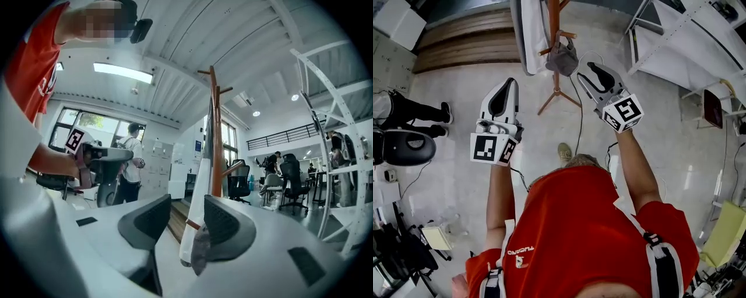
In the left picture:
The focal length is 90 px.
Operator: How far is the white garment at <197, 186> from me, looking through this camera? Answer in metres. Round it. Digits only.
Robot: 0.3
Operator: ok so the spot at pixel <188, 141> and the spot at pixel <145, 111>, which one is further away from the camera in this shot
Robot: spot at pixel <188, 141>
Operator: Estimate the camera's range to the spot at pixel <186, 106>. Answer in metres. Round it. Digits only.
Robot: 2.4
Operator: What's the distance to the spot at pixel <164, 103> from the camera position? Answer in metres. Round it. Digits only.
Robot: 2.3
